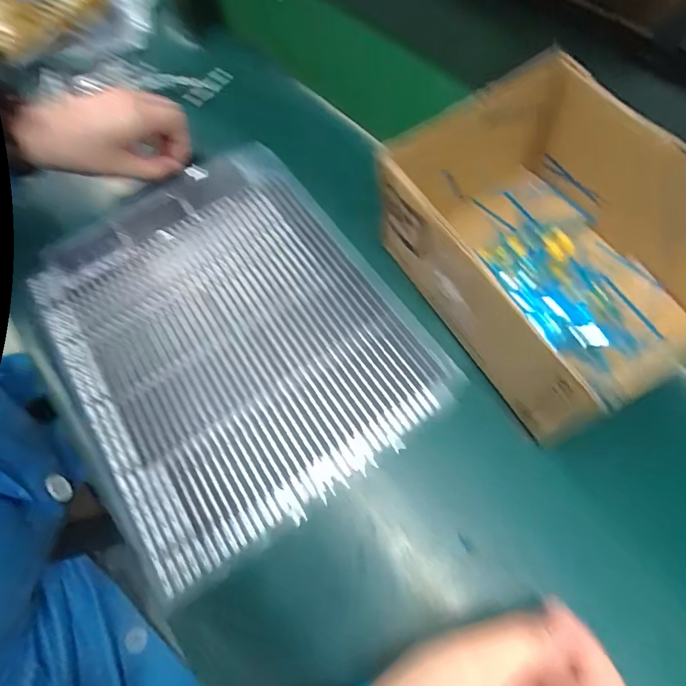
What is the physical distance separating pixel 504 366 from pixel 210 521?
0.22 m

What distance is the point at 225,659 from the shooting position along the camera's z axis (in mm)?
268

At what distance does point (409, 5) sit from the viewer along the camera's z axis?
2.622 feet

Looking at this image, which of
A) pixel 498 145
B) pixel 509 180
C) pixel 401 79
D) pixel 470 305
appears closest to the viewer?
pixel 470 305

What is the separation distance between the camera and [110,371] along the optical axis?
344 mm

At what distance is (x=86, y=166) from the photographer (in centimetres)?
38.7

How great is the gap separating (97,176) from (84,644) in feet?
1.39

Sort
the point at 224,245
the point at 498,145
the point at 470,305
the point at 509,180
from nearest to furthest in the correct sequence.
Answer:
the point at 470,305
the point at 498,145
the point at 509,180
the point at 224,245

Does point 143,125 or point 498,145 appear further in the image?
point 143,125

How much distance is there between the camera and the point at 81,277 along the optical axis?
385 millimetres

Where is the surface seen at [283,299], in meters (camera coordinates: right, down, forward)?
(-0.049, -0.036, 0.367)

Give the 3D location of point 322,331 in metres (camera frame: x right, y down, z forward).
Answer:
(-0.016, -0.009, 0.348)

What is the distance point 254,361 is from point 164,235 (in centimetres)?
15.4

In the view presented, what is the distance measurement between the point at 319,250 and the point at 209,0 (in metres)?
0.42

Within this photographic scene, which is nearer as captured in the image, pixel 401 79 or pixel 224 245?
pixel 224 245

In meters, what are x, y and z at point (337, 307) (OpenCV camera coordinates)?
(-0.004, -0.029, 0.359)

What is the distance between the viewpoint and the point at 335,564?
0.964 feet

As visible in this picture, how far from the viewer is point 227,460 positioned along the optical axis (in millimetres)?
307

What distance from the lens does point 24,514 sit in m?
0.31

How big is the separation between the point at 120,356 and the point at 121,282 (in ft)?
0.24

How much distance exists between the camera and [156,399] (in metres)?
0.33

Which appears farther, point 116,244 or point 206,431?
point 116,244

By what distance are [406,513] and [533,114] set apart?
0.28 meters
